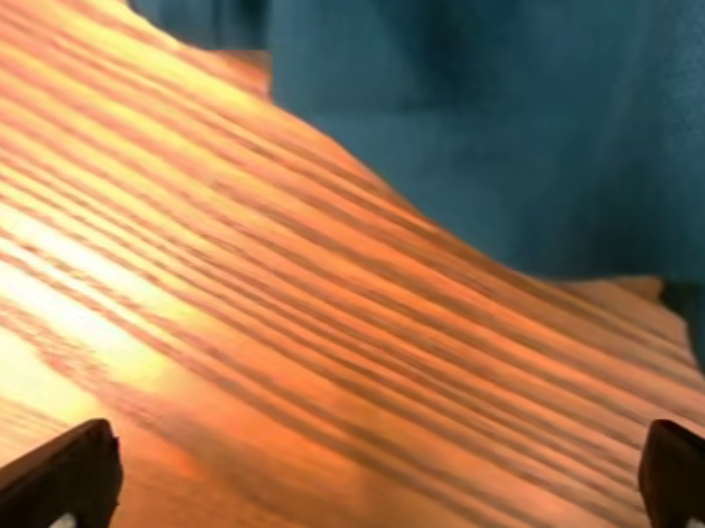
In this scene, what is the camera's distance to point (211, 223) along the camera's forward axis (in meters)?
0.17

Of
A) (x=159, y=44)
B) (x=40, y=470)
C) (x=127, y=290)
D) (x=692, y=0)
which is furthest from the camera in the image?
(x=127, y=290)

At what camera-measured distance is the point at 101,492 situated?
0.09 meters

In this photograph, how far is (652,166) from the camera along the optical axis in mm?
148

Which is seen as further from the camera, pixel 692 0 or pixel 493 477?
pixel 493 477

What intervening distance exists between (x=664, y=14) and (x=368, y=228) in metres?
0.10

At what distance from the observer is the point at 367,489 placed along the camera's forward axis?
0.626 ft

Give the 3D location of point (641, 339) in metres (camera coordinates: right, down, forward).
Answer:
(0.089, 0.023, 0.168)

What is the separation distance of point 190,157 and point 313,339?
6.7 cm

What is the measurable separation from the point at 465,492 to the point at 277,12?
160mm

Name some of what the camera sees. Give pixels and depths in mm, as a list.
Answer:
- shirt (610,95): 147 mm

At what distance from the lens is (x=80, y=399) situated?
0.637 feet

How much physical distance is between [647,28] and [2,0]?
0.591 ft

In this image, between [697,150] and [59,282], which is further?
[59,282]

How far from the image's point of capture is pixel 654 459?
0.296 feet

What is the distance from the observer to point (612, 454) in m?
0.18

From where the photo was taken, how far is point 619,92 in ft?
0.48

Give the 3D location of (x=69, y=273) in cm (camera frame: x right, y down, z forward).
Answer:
(-9.0, 0.3, 18.3)
